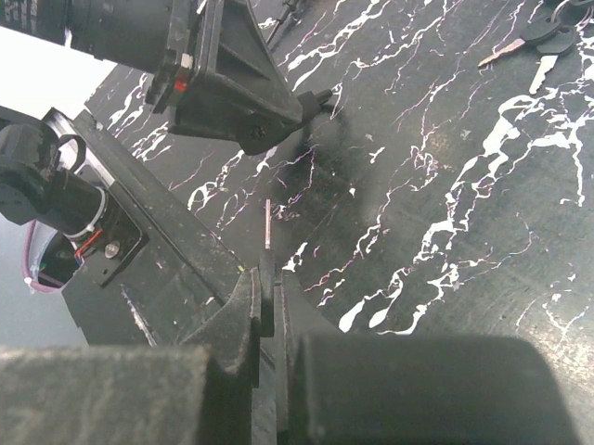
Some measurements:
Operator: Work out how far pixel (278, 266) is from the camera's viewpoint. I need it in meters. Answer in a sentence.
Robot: Pixel (278, 266) has a depth from the camera of 0.307 meters.
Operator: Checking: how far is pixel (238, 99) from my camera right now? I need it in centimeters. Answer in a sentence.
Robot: Pixel (238, 99) has a depth from the camera of 26.1 centimeters.
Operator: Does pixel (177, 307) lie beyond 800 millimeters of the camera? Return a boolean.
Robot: false
